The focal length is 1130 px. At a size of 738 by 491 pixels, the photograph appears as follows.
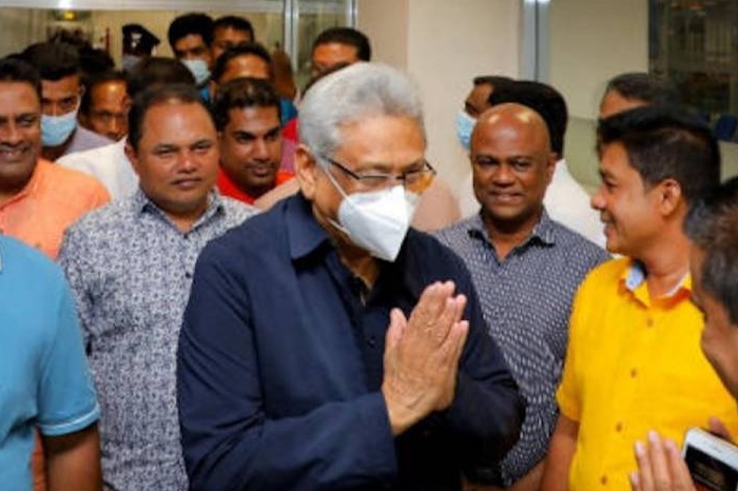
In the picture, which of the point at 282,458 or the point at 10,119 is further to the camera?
the point at 10,119

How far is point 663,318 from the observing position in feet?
7.17

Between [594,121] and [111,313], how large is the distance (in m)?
3.26

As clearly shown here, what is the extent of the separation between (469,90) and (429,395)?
4334mm

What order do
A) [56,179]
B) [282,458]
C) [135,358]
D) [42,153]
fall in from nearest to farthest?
[282,458] → [135,358] → [56,179] → [42,153]

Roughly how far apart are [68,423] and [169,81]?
6.91 feet

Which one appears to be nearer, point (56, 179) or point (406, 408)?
point (406, 408)

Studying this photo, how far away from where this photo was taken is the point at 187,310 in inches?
74.9

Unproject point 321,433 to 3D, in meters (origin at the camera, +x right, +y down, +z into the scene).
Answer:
(-0.07, 0.29, 1.73)

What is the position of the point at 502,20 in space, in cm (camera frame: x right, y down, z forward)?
(71, -120, 599)

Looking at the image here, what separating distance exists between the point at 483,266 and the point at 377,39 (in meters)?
4.18

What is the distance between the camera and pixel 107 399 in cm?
263

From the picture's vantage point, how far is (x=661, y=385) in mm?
2120

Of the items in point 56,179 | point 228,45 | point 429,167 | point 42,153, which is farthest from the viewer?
point 228,45

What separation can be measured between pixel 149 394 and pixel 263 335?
86 centimetres

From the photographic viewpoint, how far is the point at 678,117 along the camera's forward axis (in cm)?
236

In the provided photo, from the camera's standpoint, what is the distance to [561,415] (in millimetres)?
2445

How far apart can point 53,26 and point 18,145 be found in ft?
17.6

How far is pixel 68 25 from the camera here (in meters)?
7.97

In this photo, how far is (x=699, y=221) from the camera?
159 centimetres

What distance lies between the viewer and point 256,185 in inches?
138

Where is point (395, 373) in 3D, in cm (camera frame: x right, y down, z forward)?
(4, 20, 177)

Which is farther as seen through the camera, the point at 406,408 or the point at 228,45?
the point at 228,45
